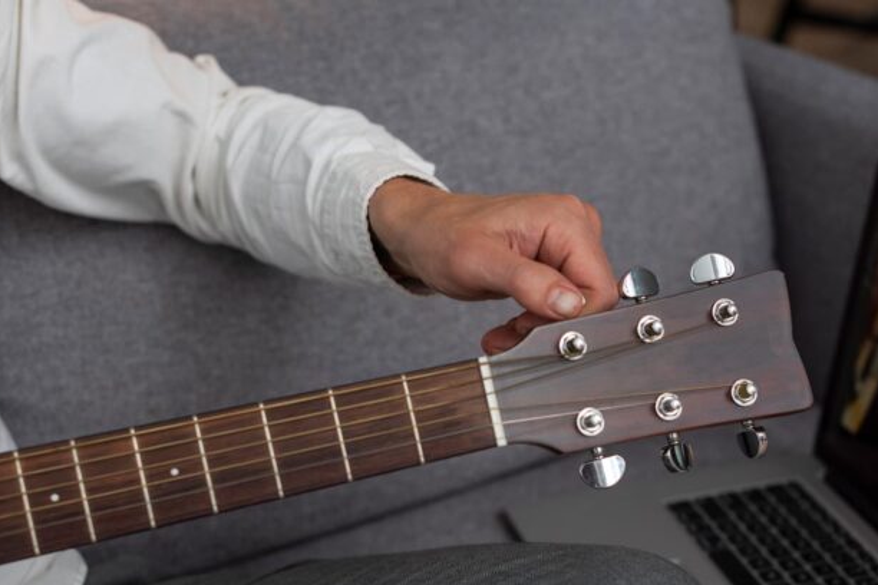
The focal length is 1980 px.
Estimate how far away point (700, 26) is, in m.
1.331
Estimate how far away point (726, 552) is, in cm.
119.8
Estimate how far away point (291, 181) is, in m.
1.062
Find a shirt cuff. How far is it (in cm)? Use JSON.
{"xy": [353, 215], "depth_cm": 103.2}
